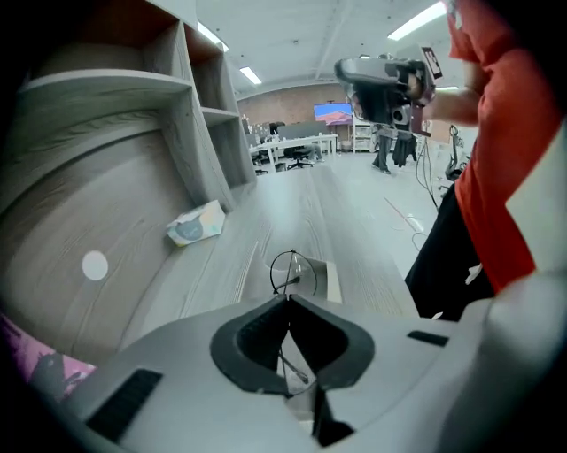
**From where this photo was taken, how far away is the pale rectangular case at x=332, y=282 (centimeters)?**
14.0 cm

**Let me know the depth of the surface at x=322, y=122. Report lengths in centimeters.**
172.6 cm

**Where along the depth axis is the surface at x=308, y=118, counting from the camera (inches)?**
127.3 in

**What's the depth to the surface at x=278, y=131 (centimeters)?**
180.1 cm

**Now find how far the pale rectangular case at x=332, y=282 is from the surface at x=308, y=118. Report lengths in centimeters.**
455.5 cm

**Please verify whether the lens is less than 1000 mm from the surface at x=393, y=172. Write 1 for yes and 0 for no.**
0

